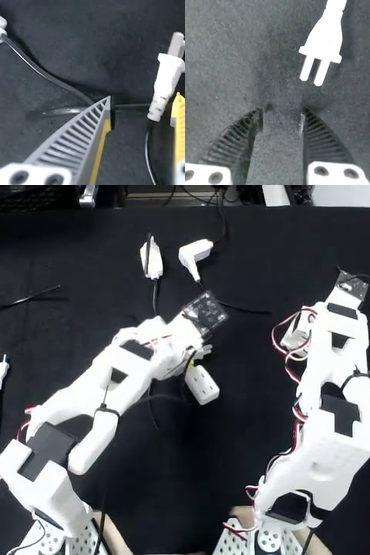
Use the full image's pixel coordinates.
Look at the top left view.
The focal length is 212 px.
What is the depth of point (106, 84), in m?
0.155
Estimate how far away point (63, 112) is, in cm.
16.2
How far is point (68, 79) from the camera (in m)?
0.164
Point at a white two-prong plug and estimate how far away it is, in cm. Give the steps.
Pixel: (168, 77)
Edges: (162, 114), (177, 32)
Span in the image = √((177 − 162)² + (114 − 32)²) = 83 px
True span ≈ 5.3 cm
Distance from the camera = focal length × true span ÷ span in the image = 212 × 5.3 ÷ 83 = 13.5 cm
